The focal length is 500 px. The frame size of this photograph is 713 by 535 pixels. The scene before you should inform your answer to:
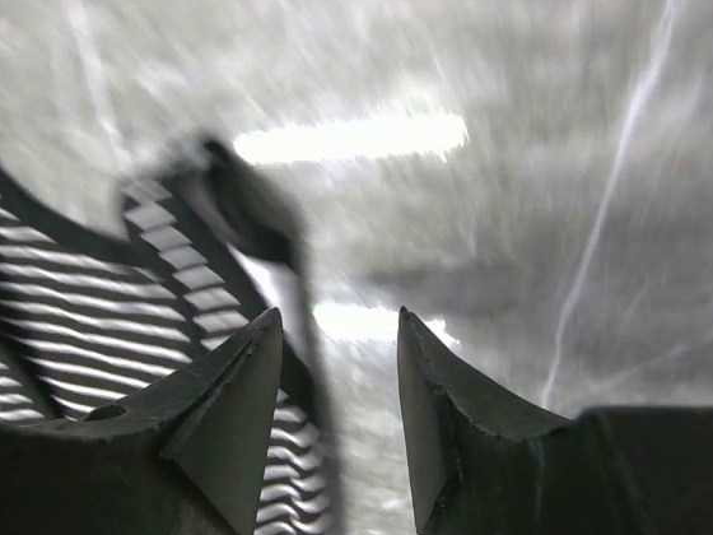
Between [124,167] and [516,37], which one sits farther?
[124,167]

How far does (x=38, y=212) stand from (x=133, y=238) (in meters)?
0.05

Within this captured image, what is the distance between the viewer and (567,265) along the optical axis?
0.455 feet

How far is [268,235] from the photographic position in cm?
17.4

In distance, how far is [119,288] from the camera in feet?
0.69

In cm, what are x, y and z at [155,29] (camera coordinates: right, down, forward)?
(-6.9, -8.1, 16.8)

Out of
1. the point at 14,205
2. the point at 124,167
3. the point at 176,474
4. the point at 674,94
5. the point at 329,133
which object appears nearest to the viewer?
the point at 176,474

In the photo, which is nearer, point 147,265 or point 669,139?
point 669,139

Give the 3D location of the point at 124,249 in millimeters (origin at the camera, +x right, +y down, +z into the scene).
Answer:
(-95, -8, 203)

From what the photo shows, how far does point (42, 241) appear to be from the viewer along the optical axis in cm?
22.1

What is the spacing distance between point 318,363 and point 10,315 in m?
0.17

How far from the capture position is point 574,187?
0.13 metres

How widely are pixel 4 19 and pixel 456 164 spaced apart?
188 mm

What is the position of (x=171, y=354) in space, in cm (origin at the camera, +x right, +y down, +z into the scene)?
(-7.8, 3.7, 21.0)

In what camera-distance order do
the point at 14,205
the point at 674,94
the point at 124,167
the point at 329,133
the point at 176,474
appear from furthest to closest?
the point at 14,205, the point at 124,167, the point at 329,133, the point at 674,94, the point at 176,474

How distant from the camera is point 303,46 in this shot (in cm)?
15.0

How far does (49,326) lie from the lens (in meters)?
0.24

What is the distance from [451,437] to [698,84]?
0.10m

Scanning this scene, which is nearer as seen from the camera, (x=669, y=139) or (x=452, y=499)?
(x=452, y=499)

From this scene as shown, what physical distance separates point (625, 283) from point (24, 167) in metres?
0.23

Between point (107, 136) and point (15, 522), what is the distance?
7.03 inches

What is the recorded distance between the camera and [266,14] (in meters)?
0.15

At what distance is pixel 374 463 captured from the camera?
18.5 cm
